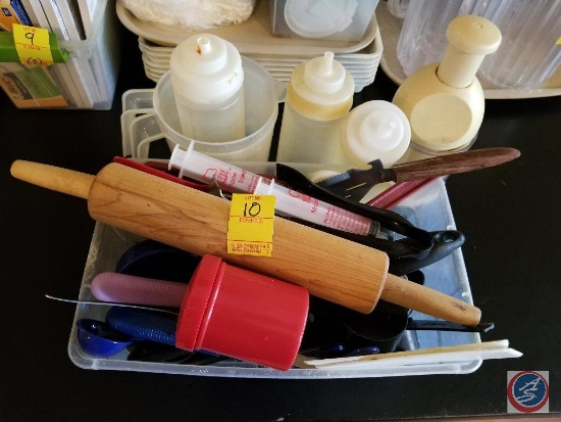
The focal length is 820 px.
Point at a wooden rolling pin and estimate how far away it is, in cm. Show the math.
Location: (207, 234)
Edges: (15, 165), (476, 316)
Span in pixels = √((476 − 15)² + (316 − 165)²) = 485 px
True span ≈ 42.0 cm
Distance from the camera = focal length × true span / span in pixels = 820 × 42.0 / 485 = 71.0 cm
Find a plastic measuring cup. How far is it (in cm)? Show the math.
Location: (254, 116)
Edges: (158, 122), (277, 113)
Span in pixels = √((277 − 158)² + (122 − 113)²) = 119 px
True span ≈ 12.6 cm
Distance from the camera = focal length × true span / span in pixels = 820 × 12.6 / 119 = 86.8 cm
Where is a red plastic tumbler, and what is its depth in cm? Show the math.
Location: (242, 315)
Edges: (184, 299), (303, 331)
Span in pixels = √((303 − 184)² + (331 − 299)²) = 123 px
True span ≈ 10.4 cm
Distance from the camera = focal length × true span / span in pixels = 820 × 10.4 / 123 = 69.3 cm
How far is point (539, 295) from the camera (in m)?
0.89
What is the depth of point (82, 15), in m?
0.84
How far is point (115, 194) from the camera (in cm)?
70.7
